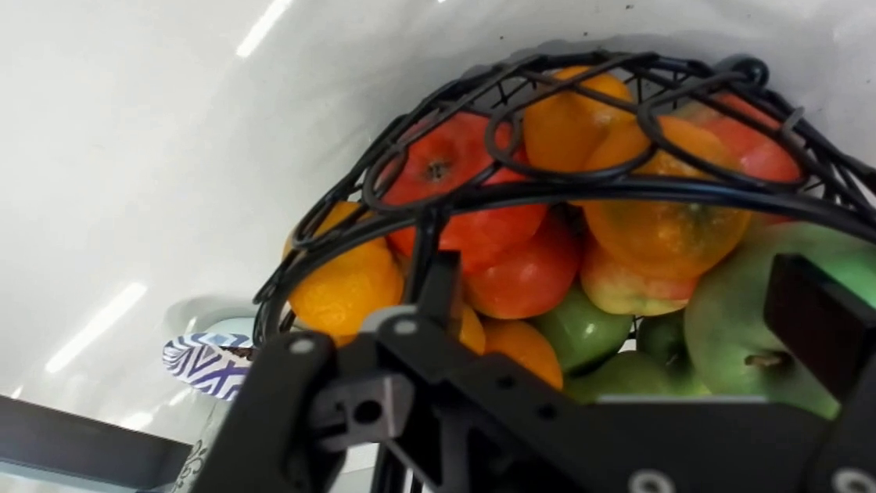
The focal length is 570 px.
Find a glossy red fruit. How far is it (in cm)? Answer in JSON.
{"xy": [520, 278], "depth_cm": 22.4}
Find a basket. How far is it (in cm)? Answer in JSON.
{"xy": [610, 188], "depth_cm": 15.3}
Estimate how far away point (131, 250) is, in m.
0.389
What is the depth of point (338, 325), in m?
0.204
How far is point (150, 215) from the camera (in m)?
0.356
